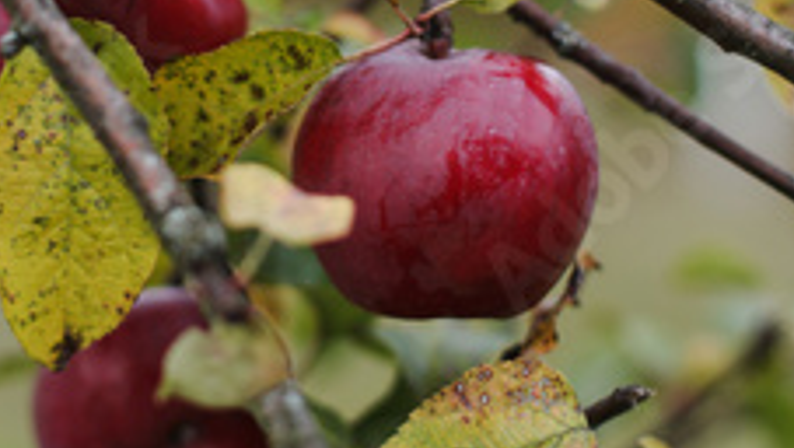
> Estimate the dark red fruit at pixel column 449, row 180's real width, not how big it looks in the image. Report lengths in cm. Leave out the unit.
7.0
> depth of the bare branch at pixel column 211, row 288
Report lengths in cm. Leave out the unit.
44.4
